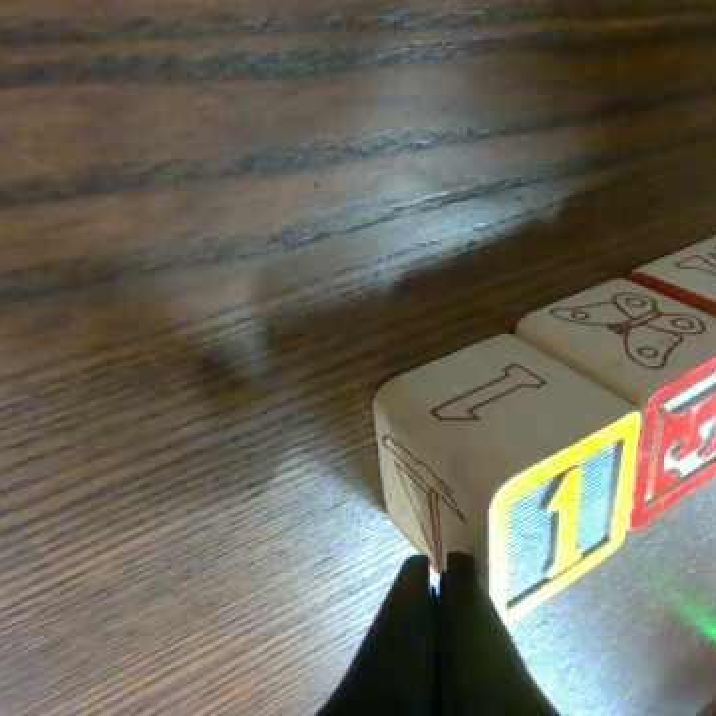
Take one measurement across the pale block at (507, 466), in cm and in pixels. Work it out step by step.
Actual size ≈ 4.7 cm
Opposite edges: (391, 380), (616, 547)
Size in the image = √((616 - 391)² + (547 - 380)²) = 280 px
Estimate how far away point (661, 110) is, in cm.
11.8
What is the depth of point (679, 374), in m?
0.101
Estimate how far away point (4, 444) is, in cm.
7.6
